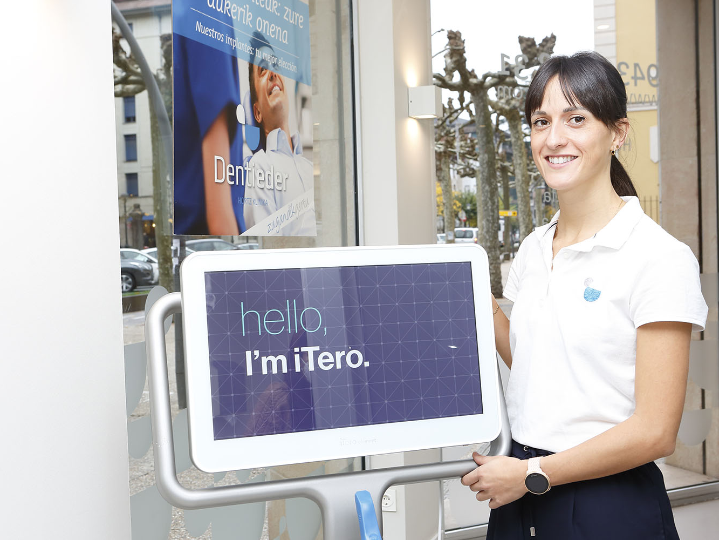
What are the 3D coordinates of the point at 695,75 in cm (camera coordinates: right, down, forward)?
(207, -120, 427)

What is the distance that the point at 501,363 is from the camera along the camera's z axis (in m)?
3.51

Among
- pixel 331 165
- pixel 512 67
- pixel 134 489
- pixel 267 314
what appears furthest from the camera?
pixel 512 67

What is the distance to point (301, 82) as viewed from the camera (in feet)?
8.93

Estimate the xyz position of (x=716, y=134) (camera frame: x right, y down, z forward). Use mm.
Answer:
(2189, -832, 4261)

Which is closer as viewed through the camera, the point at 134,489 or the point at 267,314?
the point at 267,314

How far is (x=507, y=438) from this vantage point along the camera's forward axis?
1.25 metres

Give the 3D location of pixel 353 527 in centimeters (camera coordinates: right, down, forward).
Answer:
(-1, 42, 114)

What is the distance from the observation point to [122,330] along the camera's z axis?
1.47 m

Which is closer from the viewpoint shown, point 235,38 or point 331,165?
point 235,38

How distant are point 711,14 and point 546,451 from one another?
12.7 ft

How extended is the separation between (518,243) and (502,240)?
0.10 metres

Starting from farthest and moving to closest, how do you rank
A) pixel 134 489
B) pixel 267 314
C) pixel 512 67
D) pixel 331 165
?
pixel 512 67
pixel 331 165
pixel 134 489
pixel 267 314

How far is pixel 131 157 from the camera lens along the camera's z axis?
5.79ft

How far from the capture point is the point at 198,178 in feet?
6.72

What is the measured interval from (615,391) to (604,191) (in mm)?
416

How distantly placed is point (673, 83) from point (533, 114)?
10.8ft

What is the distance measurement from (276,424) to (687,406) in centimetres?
383

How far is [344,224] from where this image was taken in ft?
10.1

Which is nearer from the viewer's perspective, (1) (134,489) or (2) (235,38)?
(1) (134,489)

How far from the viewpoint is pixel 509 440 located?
1.25m

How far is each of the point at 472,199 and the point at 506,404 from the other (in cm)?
236

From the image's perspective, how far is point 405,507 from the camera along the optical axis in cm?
315
